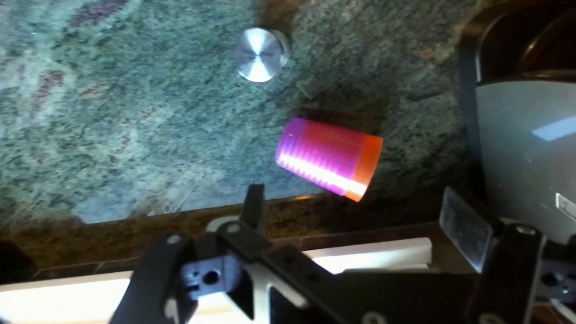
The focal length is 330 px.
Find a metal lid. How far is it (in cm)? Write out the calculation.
Pixel: (261, 54)
Edge pixels: (257, 81), (265, 30)
Apparent span = √((265 - 257)² + (81 - 30)²) = 52 px
True span ≈ 4.3 cm
Depth = focal length × true span / apparent span = 330 × 4.3 / 52 = 27.3 cm
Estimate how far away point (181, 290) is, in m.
0.100
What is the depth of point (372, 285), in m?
0.090
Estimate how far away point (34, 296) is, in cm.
41.9
